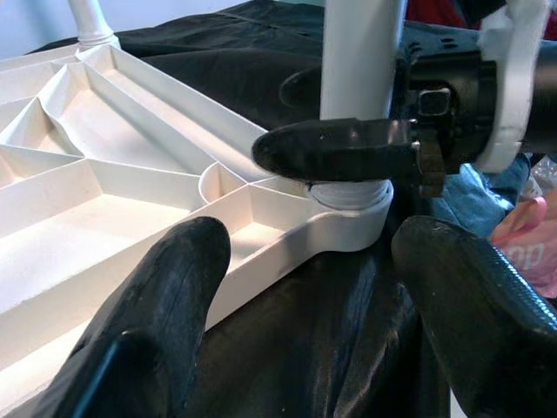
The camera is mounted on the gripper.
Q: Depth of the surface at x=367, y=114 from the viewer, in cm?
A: 17.6 cm
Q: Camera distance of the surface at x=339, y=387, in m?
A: 0.155 m
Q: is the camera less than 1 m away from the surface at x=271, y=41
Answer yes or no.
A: yes
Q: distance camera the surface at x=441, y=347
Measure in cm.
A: 7.8 cm
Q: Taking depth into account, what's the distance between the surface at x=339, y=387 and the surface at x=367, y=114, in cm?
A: 12.6 cm
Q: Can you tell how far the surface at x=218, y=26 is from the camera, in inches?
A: 23.8 in
